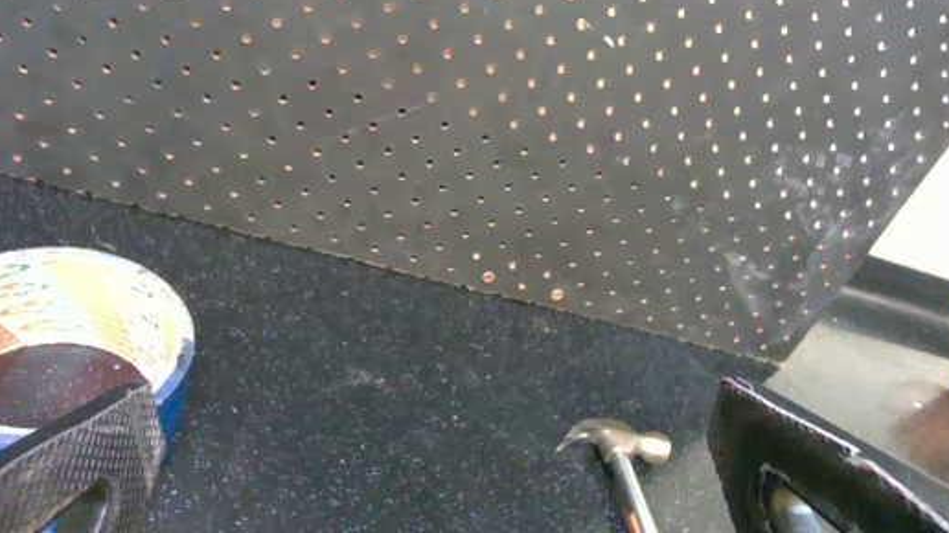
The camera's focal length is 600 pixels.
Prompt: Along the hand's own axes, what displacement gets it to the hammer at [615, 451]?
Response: right: 8.8 centimetres, then down: 18.0 centimetres, then forward: 13.9 centimetres

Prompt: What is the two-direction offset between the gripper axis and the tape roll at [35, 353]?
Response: left: 16.9 centimetres, then down: 9.7 centimetres

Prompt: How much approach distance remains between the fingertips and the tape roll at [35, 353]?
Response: ~11.4 centimetres

